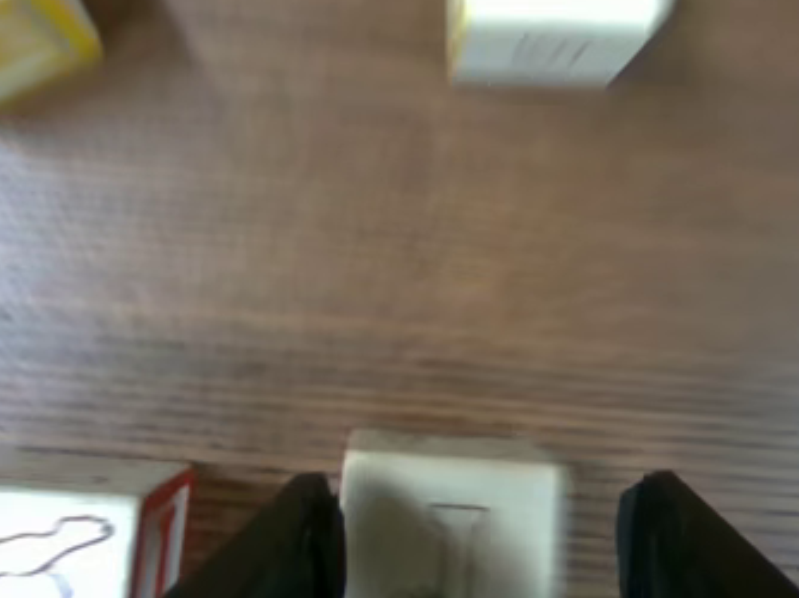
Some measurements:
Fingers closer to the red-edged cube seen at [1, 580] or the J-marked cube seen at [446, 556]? J-marked cube
